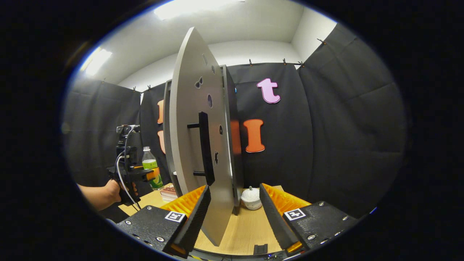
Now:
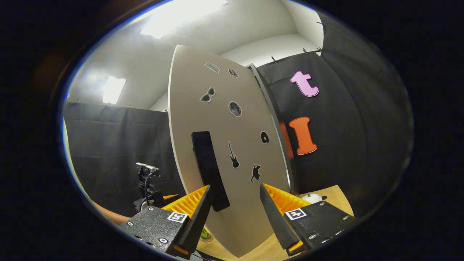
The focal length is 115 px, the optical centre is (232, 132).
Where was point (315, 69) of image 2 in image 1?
[285, 80]
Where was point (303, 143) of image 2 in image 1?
[253, 142]
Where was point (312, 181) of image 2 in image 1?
[255, 177]
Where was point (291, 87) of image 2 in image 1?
[255, 90]
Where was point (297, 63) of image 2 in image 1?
[271, 70]
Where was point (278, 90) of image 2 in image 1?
[242, 91]
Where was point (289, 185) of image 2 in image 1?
[231, 177]
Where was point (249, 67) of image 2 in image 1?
[220, 67]
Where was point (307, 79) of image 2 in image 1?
[273, 87]
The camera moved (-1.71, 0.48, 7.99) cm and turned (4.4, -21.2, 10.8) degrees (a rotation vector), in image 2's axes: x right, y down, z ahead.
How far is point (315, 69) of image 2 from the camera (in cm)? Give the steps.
In image 1: (285, 80)
Lens distortion: too large to triangulate
Estimated depth ≈ 70.0 cm
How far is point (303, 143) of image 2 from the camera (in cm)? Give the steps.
In image 1: (253, 142)
Lens distortion: too large to triangulate
Estimated depth ≈ 79.9 cm
